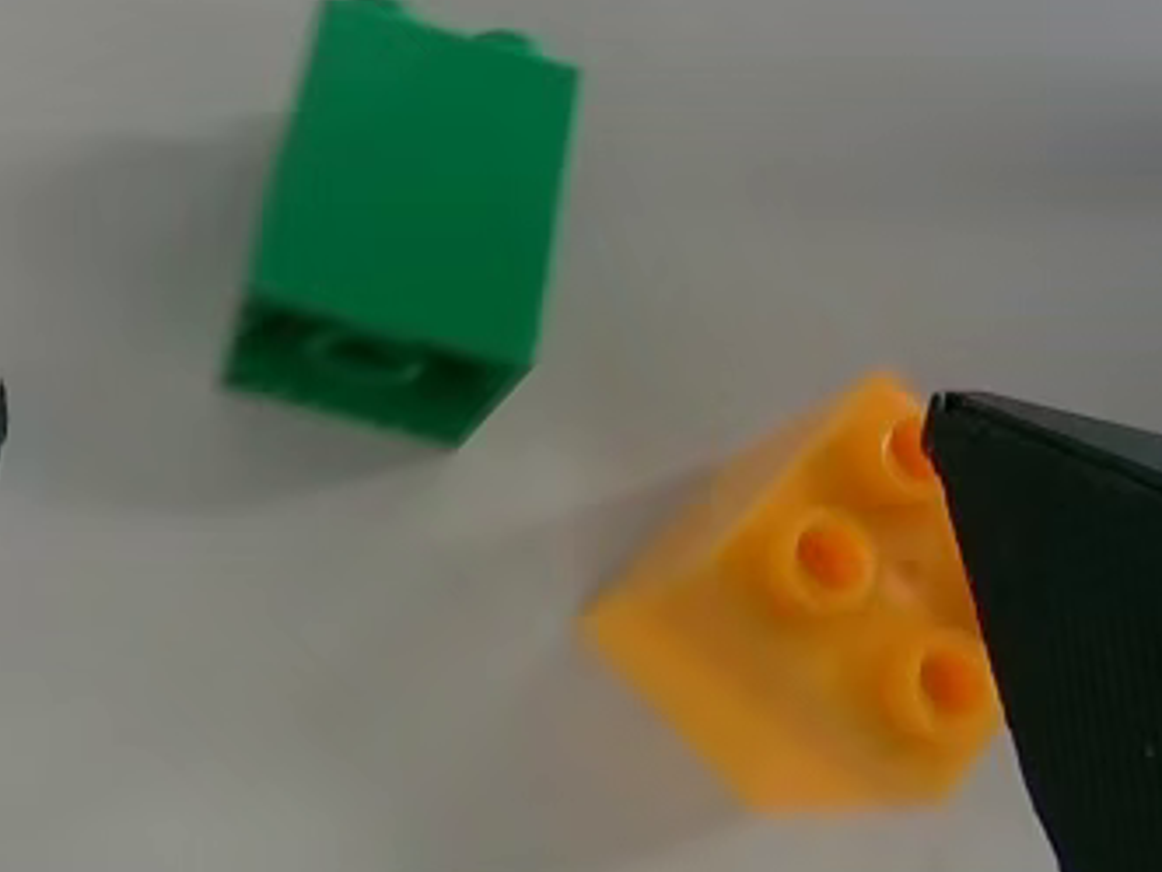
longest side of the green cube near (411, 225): 5 centimeters
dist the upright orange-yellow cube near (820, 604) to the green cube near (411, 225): 6 centimeters
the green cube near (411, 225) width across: 3 centimeters
